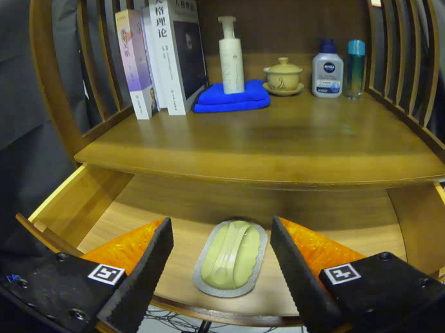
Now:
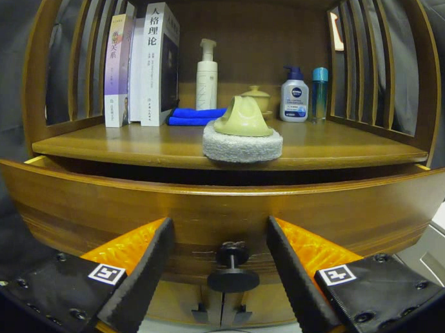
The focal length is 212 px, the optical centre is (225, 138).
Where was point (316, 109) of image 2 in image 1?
[352, 84]
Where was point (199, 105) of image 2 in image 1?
[226, 85]
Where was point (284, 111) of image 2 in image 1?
[316, 87]
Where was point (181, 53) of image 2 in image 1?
[203, 28]
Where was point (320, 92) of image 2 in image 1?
[355, 67]
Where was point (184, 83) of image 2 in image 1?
[212, 57]
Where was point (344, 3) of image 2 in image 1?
out of view
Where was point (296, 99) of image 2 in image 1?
[329, 74]
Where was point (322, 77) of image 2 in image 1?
[358, 51]
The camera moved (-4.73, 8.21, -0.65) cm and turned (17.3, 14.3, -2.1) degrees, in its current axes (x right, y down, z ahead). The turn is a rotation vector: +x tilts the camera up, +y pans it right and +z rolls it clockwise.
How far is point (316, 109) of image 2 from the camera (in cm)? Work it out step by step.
Match in image 1: (352, 84)
Lens distortion: too large to triangulate
Estimated depth ≈ 44.8 cm
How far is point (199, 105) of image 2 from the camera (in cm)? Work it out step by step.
Match in image 1: (226, 85)
Lens distortion: too large to triangulate
Estimated depth ≈ 42.3 cm
